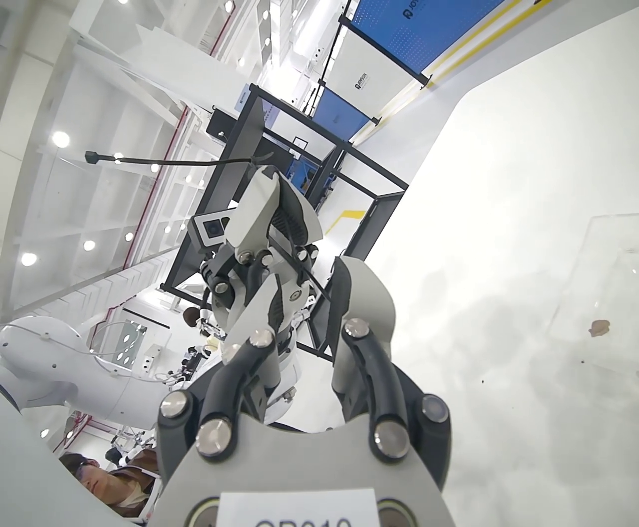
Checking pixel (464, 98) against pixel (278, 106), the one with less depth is pixel (464, 98).
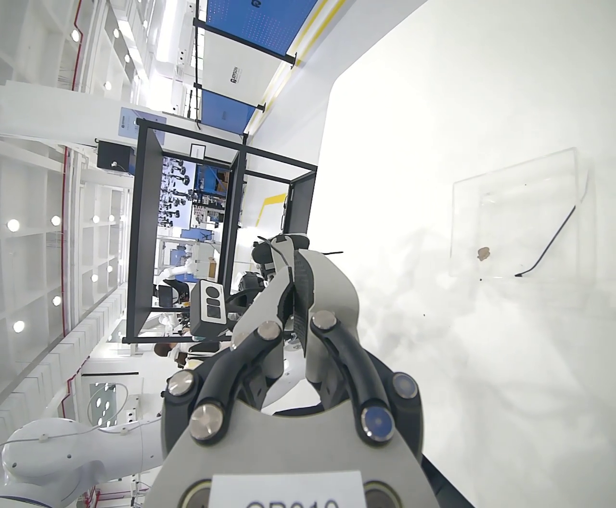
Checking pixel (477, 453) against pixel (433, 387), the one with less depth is pixel (477, 453).
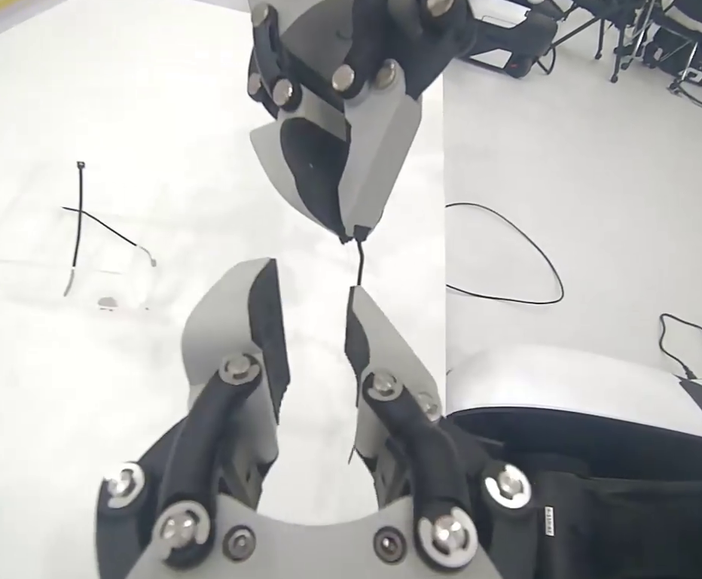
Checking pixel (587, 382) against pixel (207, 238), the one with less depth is pixel (207, 238).
